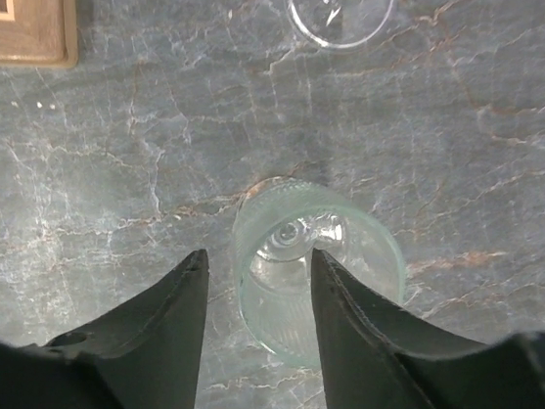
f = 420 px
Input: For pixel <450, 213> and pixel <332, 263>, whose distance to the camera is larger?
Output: pixel <450, 213>
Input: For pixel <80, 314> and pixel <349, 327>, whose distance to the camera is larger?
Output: pixel <80, 314>
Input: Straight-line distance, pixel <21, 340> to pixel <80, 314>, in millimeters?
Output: 42 millimeters
